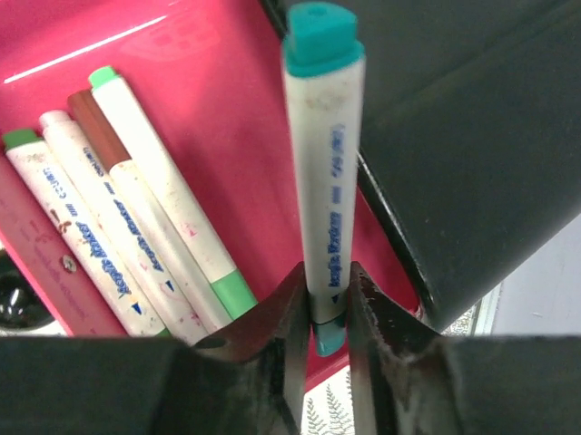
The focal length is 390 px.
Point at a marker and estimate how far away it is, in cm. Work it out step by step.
Location: (115, 99)
Edges: (158, 199), (185, 182)
Size in the image = sqrt((185 - 158)**2 + (199 - 182)**2) = 32 px
Physical size ~ 1.3 cm
Depth = focal length * physical size / size in the image = 390 * 1.3 / 32 = 15.8 cm
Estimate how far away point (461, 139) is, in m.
0.142
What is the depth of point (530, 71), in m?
0.155
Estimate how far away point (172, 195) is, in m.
0.161
